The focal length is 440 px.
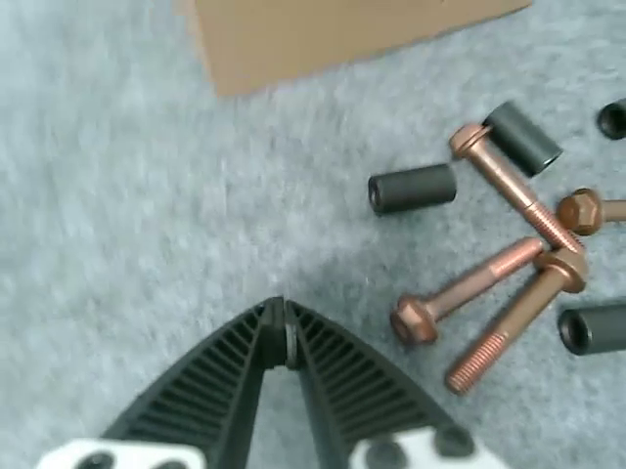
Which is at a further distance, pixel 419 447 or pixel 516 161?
pixel 516 161

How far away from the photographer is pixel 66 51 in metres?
0.223

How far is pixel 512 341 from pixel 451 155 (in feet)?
0.294

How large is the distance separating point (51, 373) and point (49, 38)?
6.60 inches

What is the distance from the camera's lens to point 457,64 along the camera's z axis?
234mm

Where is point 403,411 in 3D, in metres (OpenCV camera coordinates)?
(0.018, 0.034, 0.085)

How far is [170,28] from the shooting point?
9.18 inches

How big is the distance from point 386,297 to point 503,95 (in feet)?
0.414

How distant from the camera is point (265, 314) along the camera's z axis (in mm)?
122

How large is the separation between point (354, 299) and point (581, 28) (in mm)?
206

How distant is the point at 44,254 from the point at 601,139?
263 mm

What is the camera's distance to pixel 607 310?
0.172 m

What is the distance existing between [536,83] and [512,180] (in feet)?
0.234

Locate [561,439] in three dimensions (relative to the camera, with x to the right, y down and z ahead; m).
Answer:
(0.094, 0.077, 0.167)

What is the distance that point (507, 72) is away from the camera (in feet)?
0.765

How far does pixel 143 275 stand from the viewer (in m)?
0.184

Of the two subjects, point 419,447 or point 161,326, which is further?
point 161,326

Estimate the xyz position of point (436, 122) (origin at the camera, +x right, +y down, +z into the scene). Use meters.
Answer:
(0.062, -0.056, 0.219)

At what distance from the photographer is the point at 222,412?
87 mm

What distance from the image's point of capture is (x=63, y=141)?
0.671 feet

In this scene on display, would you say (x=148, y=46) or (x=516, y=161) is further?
(x=148, y=46)

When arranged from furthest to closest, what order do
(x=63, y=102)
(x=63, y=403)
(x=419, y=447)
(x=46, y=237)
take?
(x=63, y=102), (x=46, y=237), (x=63, y=403), (x=419, y=447)

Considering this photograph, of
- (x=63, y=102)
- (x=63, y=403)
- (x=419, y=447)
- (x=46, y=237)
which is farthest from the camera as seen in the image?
(x=63, y=102)
